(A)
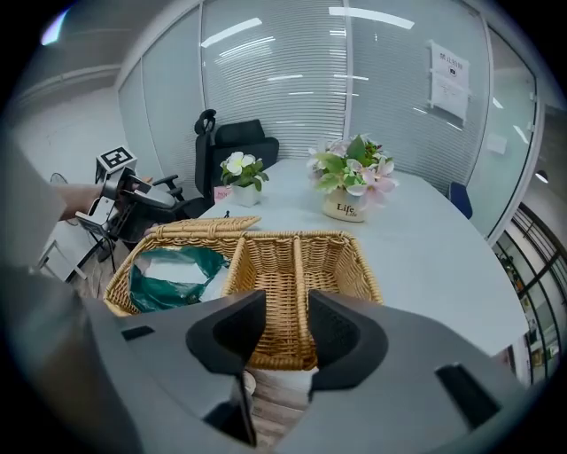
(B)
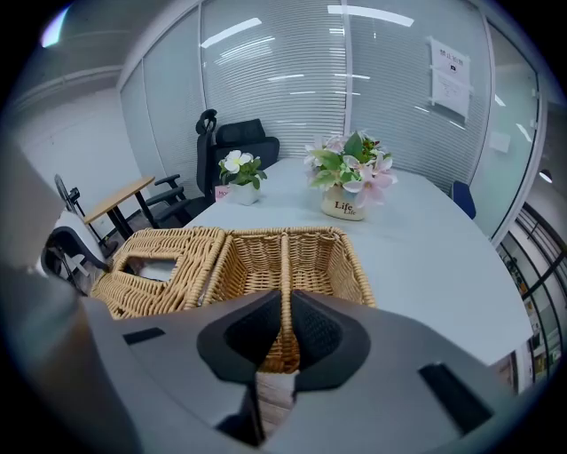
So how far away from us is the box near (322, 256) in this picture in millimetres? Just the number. 160
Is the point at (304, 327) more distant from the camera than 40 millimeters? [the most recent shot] Yes
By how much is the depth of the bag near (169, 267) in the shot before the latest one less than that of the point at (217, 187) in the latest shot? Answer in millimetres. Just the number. 608
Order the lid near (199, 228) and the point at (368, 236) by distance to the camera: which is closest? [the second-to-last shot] lid near (199, 228)
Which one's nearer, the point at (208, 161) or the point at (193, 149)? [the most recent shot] point at (208, 161)
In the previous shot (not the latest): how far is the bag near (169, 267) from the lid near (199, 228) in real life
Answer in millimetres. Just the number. 67
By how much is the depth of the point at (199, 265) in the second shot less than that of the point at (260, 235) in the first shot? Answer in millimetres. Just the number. 39
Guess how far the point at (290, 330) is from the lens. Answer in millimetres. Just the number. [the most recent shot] 97
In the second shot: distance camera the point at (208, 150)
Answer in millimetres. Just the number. 741
